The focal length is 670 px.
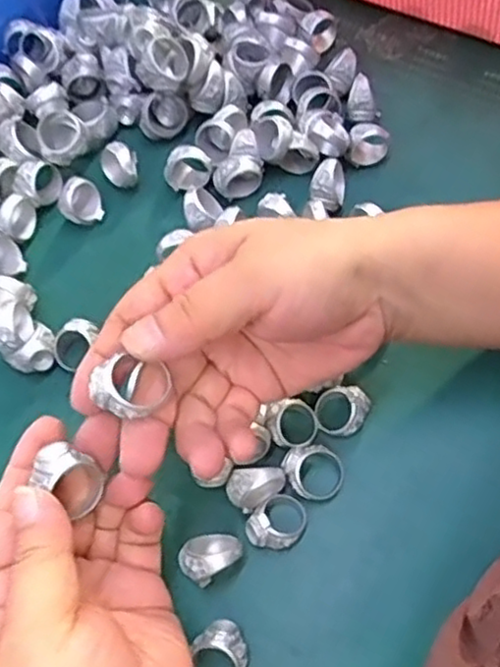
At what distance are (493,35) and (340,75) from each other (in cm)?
10.6

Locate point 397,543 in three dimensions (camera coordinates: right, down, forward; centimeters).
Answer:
(7.1, 10.0, 30.3)

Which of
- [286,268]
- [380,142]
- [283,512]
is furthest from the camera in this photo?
[380,142]

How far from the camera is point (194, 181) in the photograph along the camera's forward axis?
0.41 metres

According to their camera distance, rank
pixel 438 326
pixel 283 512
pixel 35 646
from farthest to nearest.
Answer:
pixel 283 512 → pixel 438 326 → pixel 35 646

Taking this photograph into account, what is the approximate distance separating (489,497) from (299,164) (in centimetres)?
22.1

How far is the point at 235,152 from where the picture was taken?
39.5 cm

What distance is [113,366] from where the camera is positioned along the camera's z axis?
0.828ft

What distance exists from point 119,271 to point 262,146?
10.9cm

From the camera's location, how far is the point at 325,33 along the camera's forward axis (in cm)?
44.6

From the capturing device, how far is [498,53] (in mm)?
433

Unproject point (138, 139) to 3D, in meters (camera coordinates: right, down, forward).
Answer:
(-0.064, -0.116, 0.430)

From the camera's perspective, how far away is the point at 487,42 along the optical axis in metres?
0.43

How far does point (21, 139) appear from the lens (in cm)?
42.6

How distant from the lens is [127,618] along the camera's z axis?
25.0cm

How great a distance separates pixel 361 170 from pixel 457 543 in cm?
22.4

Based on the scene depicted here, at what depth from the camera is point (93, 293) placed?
0.39 m

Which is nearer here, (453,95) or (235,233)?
(235,233)

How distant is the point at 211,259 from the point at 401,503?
0.488ft

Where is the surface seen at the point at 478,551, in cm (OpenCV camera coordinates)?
(10.8, 10.3, 29.6)

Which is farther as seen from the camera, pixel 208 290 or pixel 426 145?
pixel 426 145

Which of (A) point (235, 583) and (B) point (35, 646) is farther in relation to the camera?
(A) point (235, 583)

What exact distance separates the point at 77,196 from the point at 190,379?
0.17 m
